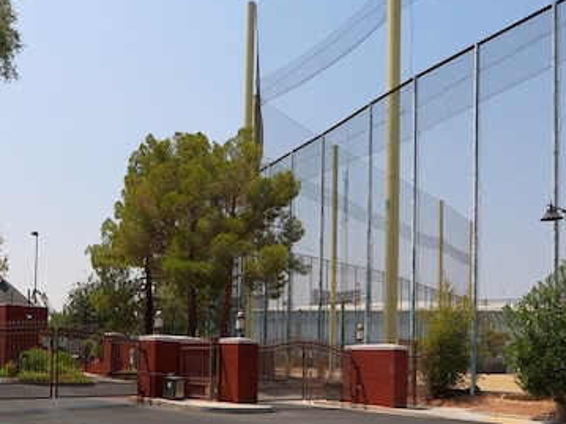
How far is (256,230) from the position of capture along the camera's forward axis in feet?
120

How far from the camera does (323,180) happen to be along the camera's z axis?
38336 mm

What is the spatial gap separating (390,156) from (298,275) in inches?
376

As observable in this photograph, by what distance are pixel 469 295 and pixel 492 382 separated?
348 inches

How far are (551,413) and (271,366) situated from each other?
11487 mm

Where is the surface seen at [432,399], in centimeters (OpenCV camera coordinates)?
(460, 581, 2710)

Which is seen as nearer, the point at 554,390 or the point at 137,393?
the point at 554,390

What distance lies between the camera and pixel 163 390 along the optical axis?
26007mm

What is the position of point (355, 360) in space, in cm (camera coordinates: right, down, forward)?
(227, 467, 2740)

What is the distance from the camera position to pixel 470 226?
99.5 feet

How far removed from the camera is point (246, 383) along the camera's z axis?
25039 mm

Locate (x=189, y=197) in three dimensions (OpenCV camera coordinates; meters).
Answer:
(-3.78, -0.58, 34.77)

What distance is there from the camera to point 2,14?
15.8m

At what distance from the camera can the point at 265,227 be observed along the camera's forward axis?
1434 inches

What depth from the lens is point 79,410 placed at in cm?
2191

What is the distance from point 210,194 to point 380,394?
41.0 feet

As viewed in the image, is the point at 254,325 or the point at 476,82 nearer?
the point at 476,82

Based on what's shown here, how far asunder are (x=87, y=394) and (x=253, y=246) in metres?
10.6

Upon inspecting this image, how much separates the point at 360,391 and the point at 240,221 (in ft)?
33.2

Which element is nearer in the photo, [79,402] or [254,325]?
[79,402]

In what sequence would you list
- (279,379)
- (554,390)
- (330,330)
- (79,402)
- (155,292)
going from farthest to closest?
1. (155,292)
2. (330,330)
3. (279,379)
4. (79,402)
5. (554,390)

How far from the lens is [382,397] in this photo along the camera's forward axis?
26.2m

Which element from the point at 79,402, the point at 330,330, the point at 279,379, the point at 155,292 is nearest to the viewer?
the point at 79,402
